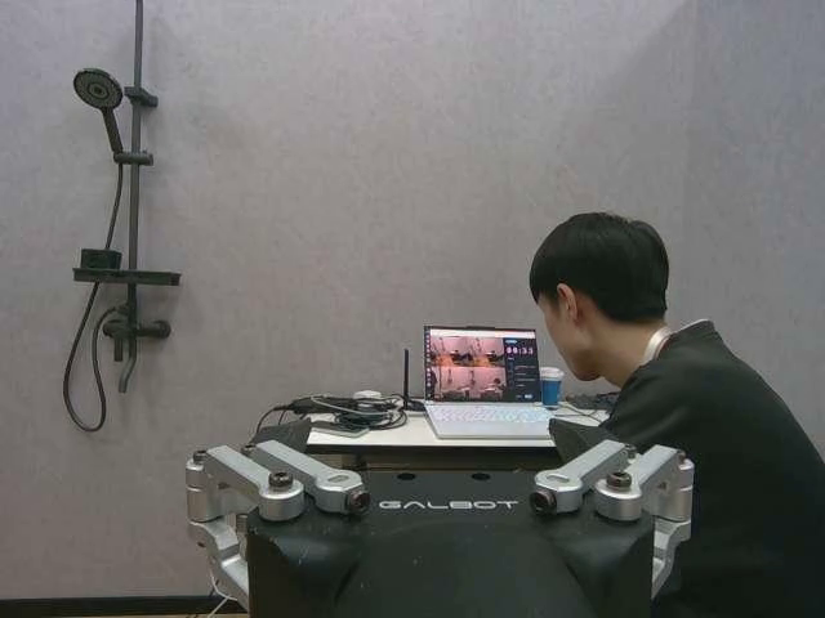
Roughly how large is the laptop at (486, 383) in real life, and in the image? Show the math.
True size ≈ 34.4 cm
Endpoints: (426, 383), (539, 383)
Size in the image = 539 - 426 = 113 px
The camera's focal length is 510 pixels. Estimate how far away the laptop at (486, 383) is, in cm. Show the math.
Distance from the camera = focal length * true size / size in the image = 510 * 34.4 / 113 = 155.3 cm
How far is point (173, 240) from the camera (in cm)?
162.0
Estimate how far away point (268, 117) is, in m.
1.632
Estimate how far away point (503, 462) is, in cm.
120.6
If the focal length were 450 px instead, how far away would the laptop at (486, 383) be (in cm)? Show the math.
Distance from the camera = focal length * true size / size in the image = 450 * 34.4 / 113 = 137.0 cm
